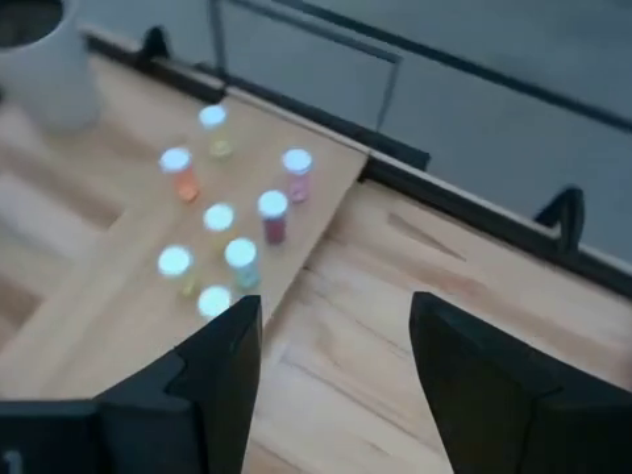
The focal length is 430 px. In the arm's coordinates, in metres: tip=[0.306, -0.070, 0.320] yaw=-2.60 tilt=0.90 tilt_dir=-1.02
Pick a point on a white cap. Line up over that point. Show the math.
White cap: at (215, 298)
Where the gripper would land: (315, 442)
Gap right in the image ≈ -0.081 m
Gap up in the image ≈ 0.096 m
Image right, in the arm's axes = (cos(yaw), sin(yaw)) = (cos(-2.60), sin(-2.60)) = (-0.857, -0.516)
Image up, in the arm's axes = (-sin(yaw), cos(yaw)) = (0.516, -0.857)
Move = gap right × image right + gap up × image up = -0.081 × (-0.857, -0.516) + 0.096 × (0.516, -0.857) = (0.119, -0.040) m
Target = tip + move = (0.306, -0.070) + (0.119, -0.040) = (0.425, -0.110) m
Distance to move = √(0.119² + (-0.040)²) = 0.126 m
Lined up before moving (within 0.02 m)? 0.126 ≥ 0.02, so no
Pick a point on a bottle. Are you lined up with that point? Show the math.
Bottle: at (177, 162)
Where the gripper would land: (315, 442)
Gap right in the image ≈ -0.132 m
Gap up in the image ≈ 0.233 m
Image right, in the arm's axes = (cos(yaw), sin(yaw)) = (cos(-2.60), sin(-2.60)) = (-0.857, -0.516)
Image up, in the arm's axes = (-sin(yaw), cos(yaw)) = (0.516, -0.857)
Move = gap right × image right + gap up × image up = -0.132 × (-0.857, -0.516) + 0.233 × (0.516, -0.857) = (0.233, -0.132) m
Target = tip + move = (0.306, -0.070) + (0.233, -0.132) = (0.539, -0.202) m
Distance to move = √(0.233² + (-0.132)²) = 0.268 m
Lined up (within 0.02 m)? 0.268 ≥ 0.02, so no
